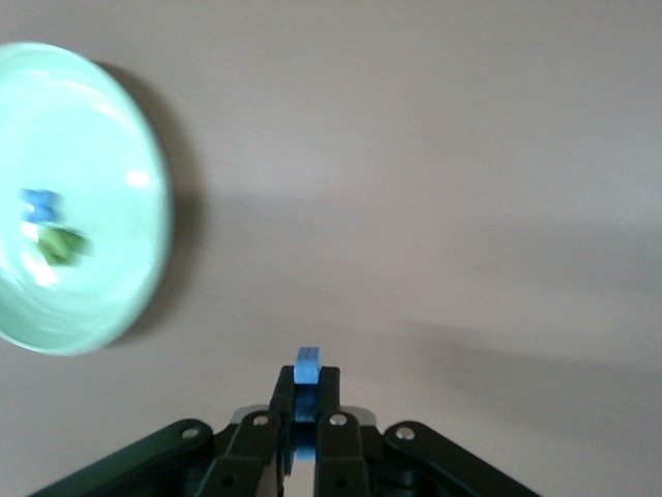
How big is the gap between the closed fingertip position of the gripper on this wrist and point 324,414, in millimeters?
43

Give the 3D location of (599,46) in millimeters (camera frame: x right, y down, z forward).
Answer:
(124, -97, 186)

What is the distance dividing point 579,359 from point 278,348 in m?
0.166

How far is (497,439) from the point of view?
0.218 m

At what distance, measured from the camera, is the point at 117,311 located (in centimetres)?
26.1

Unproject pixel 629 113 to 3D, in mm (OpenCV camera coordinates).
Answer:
(138, -65, 186)

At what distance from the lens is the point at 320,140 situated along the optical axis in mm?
227

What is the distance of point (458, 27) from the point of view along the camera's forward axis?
20.1cm

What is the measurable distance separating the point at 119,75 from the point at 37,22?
75 millimetres

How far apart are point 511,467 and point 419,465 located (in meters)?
0.155

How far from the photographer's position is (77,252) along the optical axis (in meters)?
0.275

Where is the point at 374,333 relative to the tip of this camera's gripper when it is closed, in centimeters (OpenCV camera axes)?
(3.4, -1.6, 6.6)

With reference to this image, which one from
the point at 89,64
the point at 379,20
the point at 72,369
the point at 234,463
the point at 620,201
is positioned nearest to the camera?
the point at 234,463

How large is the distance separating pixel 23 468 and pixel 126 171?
0.263m

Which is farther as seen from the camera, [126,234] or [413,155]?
[126,234]

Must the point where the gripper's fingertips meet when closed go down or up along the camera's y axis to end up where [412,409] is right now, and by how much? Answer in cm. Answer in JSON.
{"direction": "down", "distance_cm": 2.8}

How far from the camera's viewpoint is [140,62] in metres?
0.252

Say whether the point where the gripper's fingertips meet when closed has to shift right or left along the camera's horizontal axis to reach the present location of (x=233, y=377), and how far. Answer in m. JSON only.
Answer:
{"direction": "left", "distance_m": 0.055}

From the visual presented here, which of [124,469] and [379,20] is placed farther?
[379,20]

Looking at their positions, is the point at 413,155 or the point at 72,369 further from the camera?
the point at 72,369

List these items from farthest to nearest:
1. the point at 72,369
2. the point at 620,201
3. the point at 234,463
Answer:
the point at 72,369, the point at 620,201, the point at 234,463

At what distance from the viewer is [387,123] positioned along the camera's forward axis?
0.709 feet

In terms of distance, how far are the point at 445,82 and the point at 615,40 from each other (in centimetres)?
7.7

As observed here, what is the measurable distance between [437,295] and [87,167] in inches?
9.47

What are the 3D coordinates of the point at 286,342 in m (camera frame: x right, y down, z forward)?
(-0.030, 0.055, 0.246)

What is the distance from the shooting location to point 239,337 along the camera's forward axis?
25.4 centimetres

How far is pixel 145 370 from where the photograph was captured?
0.278 meters
